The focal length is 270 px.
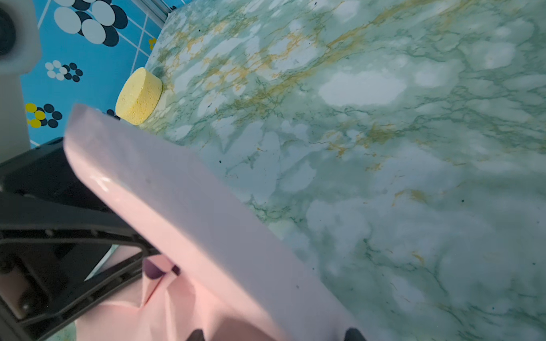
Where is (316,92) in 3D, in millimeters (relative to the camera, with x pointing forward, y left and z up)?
(288, -46, 76)

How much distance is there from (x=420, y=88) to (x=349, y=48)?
0.093 metres

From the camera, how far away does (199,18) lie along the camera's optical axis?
1.805 ft

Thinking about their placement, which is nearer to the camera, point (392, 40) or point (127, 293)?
point (127, 293)

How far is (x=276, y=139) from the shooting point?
0.296 meters

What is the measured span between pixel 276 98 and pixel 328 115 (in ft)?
0.262

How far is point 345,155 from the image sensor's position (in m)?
0.239

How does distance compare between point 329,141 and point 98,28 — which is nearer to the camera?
point 329,141

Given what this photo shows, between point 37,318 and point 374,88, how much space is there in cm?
27.2

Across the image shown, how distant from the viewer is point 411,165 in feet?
0.663

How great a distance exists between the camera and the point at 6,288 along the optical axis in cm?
11.1

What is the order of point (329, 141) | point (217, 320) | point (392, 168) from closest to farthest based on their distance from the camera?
point (217, 320), point (392, 168), point (329, 141)

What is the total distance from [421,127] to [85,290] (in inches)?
9.29

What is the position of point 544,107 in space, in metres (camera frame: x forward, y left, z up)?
(0.169, -0.170, 0.037)

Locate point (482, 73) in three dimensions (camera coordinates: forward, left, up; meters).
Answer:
(0.199, -0.153, 0.066)

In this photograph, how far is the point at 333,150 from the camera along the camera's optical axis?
24.8 centimetres

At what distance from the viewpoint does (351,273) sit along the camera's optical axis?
19.6 cm

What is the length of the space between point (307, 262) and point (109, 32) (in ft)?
2.324

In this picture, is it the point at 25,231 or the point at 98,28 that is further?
the point at 98,28

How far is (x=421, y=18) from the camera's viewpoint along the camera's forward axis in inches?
9.74

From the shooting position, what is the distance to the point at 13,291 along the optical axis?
0.371ft

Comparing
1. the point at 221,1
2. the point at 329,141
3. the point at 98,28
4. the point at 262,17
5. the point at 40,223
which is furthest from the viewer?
the point at 98,28

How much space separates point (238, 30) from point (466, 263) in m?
0.417
